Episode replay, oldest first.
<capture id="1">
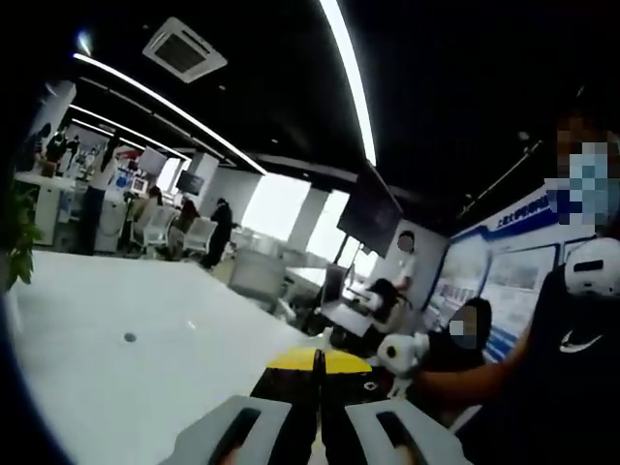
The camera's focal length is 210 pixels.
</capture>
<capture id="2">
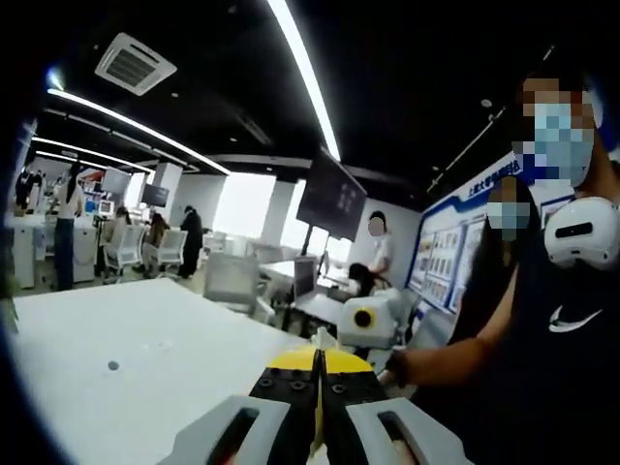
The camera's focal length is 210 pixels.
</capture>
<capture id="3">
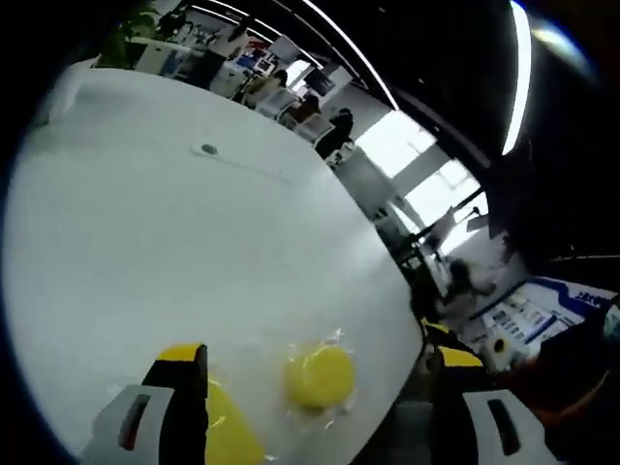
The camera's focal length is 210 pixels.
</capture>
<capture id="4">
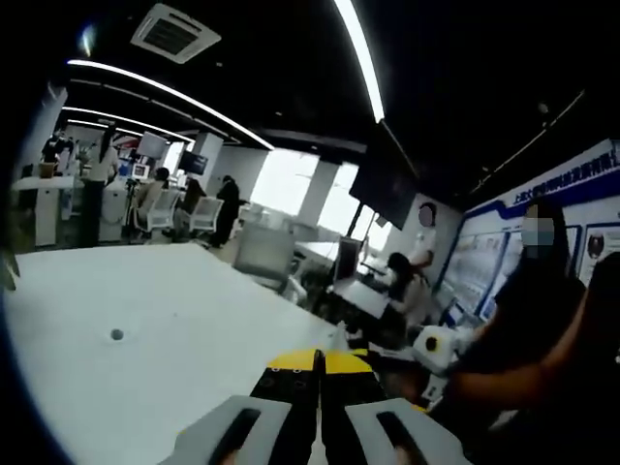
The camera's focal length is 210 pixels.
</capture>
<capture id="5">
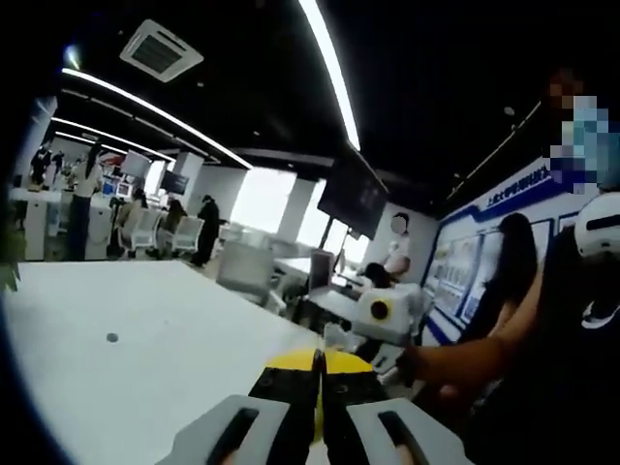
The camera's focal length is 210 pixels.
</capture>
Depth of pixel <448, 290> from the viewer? I'd estimate 256 centimetres.
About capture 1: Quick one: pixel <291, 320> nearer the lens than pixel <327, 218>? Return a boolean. True
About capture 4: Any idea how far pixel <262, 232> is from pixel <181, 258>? About 82 centimetres.
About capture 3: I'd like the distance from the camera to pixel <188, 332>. Estimated at 16 centimetres.
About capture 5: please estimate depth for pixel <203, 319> Depth: 63 centimetres.
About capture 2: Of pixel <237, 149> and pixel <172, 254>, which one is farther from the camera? My answer is pixel <237, 149>.
